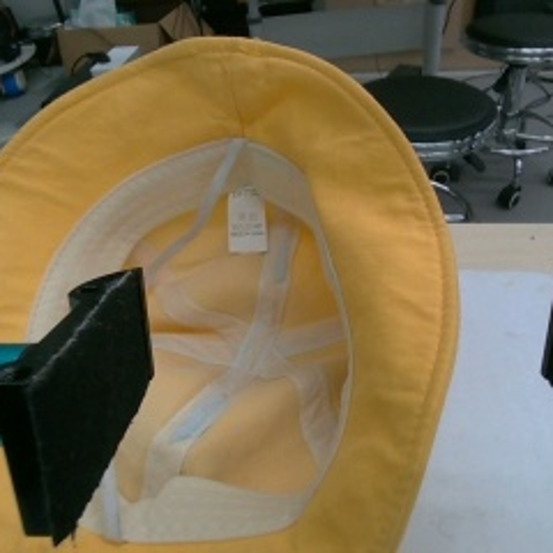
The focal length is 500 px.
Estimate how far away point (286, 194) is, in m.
0.230
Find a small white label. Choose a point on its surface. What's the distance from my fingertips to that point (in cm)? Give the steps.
Where the fingertips would meet: pixel (334, 305), depth ≈ 11.2 cm
Small white label: pixel (247, 224), depth ≈ 25.0 cm
Ahead = object depth - fingertip depth = 25.0 - 11.2 = 13.8 cm
Right of the fingertips ≈ -3.2 cm
Down from the fingertips ≈ -3.2 cm
Total distance = √(ahead² + right² + down²) = √(13.8² + (-3.2)² + (-3.2)²) = 14.5 cm
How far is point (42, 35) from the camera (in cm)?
266.2
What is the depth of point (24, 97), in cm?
237.7
